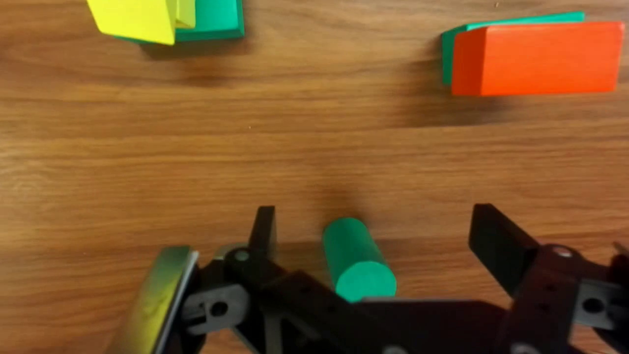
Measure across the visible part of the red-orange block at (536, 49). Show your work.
True span ~ 2.9 cm
Edge pixels: (536, 23), (538, 94)
Apparent span = sqrt((538 - 536)**2 + (94 - 23)**2) = 71 px
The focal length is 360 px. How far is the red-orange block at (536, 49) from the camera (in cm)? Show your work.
Distance = focal length * true span / apparent span = 360 * 2.9 / 71 = 14.7 cm
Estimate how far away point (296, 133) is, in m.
0.212
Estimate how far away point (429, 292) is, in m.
0.239
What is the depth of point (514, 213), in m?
0.230
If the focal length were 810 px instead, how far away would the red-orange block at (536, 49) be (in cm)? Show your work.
Distance = focal length * true span / apparent span = 810 * 2.9 / 71 = 33.1 cm
